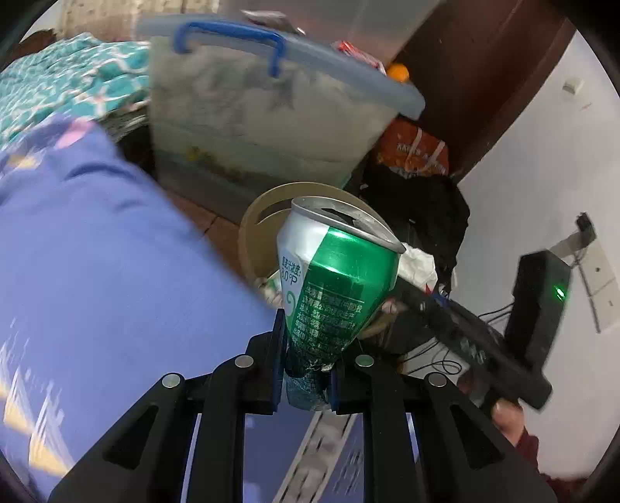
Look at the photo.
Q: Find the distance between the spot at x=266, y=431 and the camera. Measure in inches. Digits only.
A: 5.5
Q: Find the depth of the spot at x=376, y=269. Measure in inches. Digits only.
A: 2.5
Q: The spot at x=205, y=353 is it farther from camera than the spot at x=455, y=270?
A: No.
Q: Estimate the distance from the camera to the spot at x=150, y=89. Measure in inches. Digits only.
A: 10.6
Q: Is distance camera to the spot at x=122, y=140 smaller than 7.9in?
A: No.
